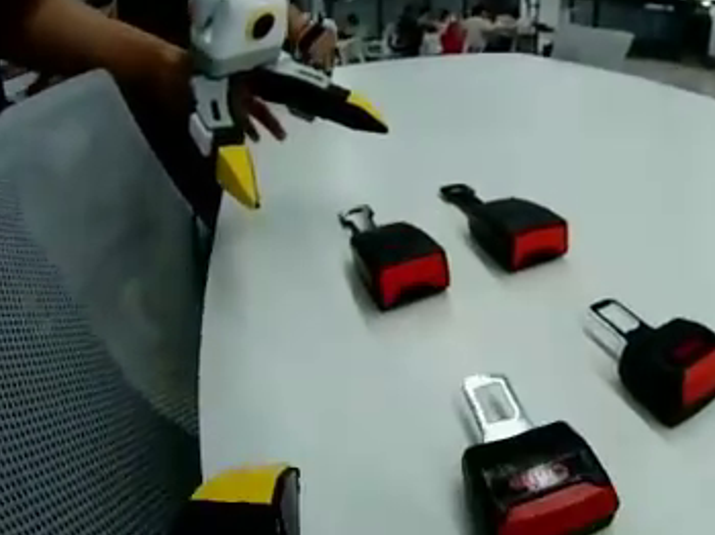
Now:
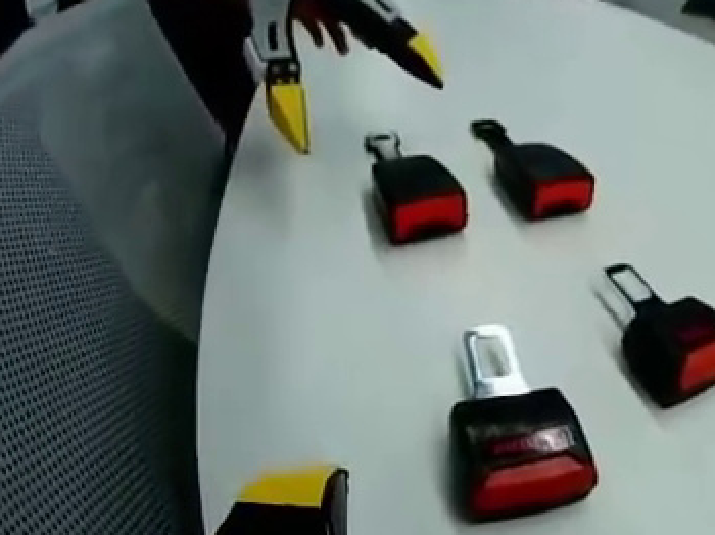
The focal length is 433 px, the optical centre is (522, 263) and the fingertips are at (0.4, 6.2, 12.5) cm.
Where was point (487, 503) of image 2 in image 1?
out of view
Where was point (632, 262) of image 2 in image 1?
[616, 296]
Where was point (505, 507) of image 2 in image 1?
out of view
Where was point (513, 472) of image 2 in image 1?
[534, 505]
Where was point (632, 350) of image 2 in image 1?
[629, 377]
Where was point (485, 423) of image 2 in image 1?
[498, 464]
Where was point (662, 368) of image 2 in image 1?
[663, 389]
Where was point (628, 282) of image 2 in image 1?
[615, 315]
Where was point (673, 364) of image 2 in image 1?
[672, 383]
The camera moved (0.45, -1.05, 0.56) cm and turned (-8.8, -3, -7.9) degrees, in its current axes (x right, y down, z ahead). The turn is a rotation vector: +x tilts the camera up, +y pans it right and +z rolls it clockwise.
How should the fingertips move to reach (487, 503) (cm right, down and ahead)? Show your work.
In image 1: out of view, so can't triangulate
Depth ~ 13.7 cm
Right of the camera ~ -1.3 cm
Down from the camera ~ 8.6 cm
Offset = (right, down, depth) - fingertips = (-1.3, 8.6, 13.7) - (0.4, 6.2, 12.5) = (-1.7, 2.4, 1.2) cm
Is that point where the fingertips would close? no
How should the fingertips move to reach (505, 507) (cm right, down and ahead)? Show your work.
In image 1: out of view, so can't triangulate
Depth ~ 13.9 cm
Right of the camera ~ -0.6 cm
Down from the camera ~ 8.9 cm
Offset = (right, down, depth) - fingertips = (-0.6, 8.9, 13.9) - (0.4, 6.2, 12.5) = (-1.0, 2.7, 1.4) cm
Is that point where the fingertips would close? no
